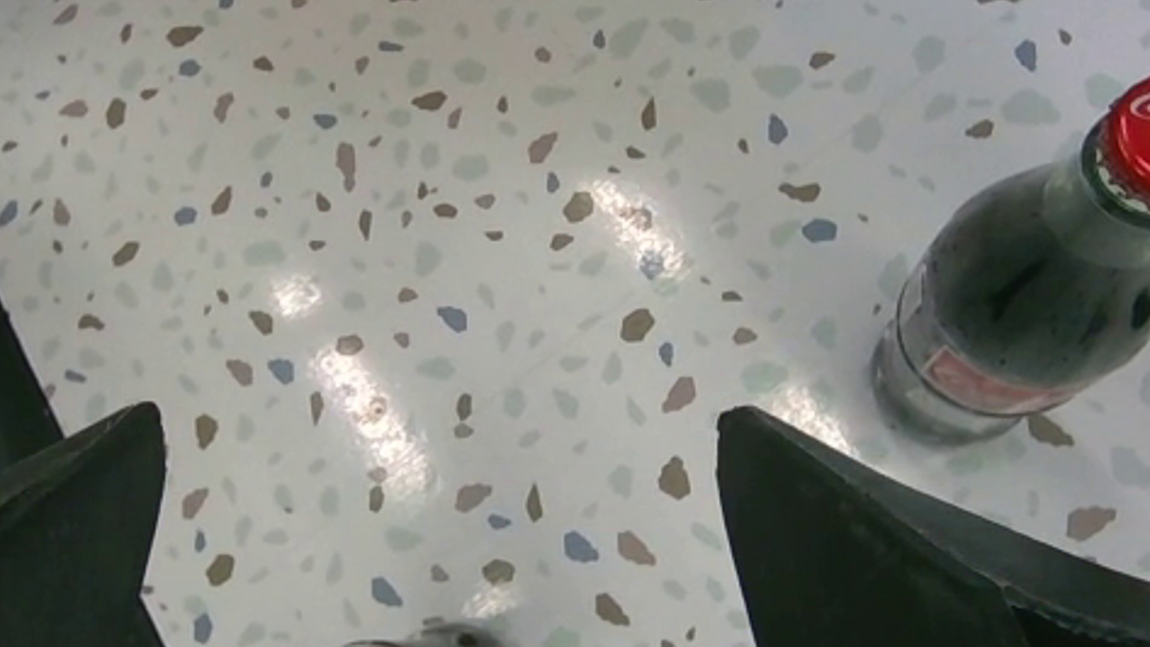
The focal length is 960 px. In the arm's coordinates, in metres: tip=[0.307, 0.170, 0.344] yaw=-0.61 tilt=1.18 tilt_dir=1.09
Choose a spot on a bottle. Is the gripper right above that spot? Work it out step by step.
Bottle: pixel (1046, 280)
Where the gripper would land: (656, 537)
Gap right in the picture ≈ 0.120 m
Gap up in the picture ≈ 0.047 m
Picture right, in the arm's axes = (cos(yaw), sin(yaw)) = (cos(-0.61), sin(-0.61)) = (0.820, -0.573)
Picture up, in the arm's axes = (-sin(yaw), cos(yaw)) = (0.573, 0.820)
Move = gap right × picture right + gap up × picture up = 0.120 × (0.820, -0.573) + 0.047 × (0.573, 0.820) = (0.125, -0.030) m
Goal = tip + move = (0.307, 0.170) + (0.125, -0.030) = (0.432, 0.140) m
Length of the move = √(0.125² + (-0.030)²) = 0.129 m
Lined up (within 0.02 m)? 0.129 ≥ 0.02, so no
